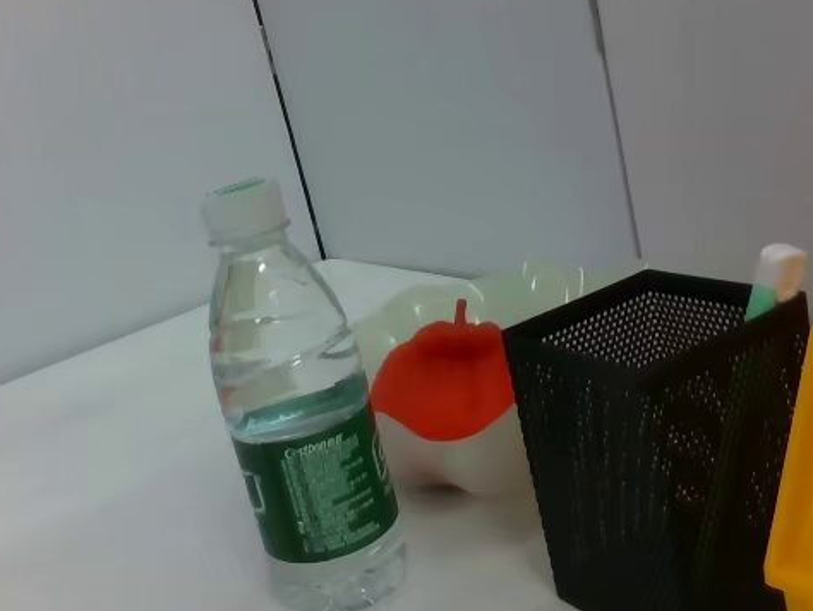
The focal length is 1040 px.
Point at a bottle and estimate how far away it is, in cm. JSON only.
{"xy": [290, 378], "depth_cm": 39.7}
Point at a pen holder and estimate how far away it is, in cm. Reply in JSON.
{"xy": [656, 399], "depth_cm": 31.3}
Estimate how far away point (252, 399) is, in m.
0.401
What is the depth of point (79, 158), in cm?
90.1
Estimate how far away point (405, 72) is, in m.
0.809
